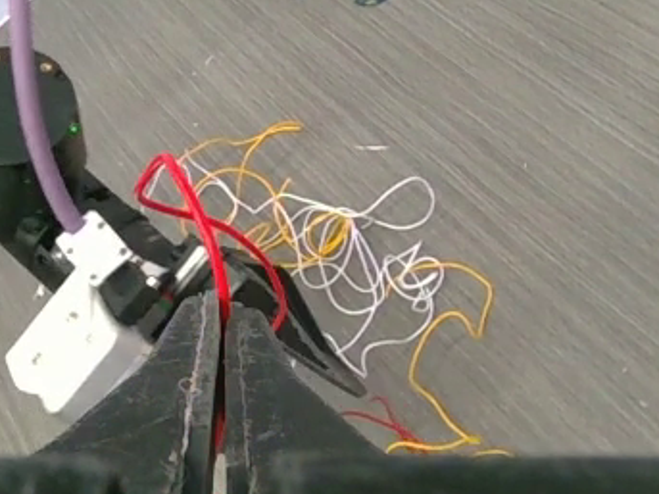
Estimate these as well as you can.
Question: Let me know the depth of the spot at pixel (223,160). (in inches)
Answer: 26.3

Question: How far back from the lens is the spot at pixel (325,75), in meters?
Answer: 0.672

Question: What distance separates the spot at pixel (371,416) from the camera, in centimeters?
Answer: 54.0

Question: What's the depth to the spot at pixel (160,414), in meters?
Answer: 0.091

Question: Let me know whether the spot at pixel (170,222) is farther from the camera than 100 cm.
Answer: No

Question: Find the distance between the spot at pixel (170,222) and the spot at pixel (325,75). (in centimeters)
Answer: 17.2

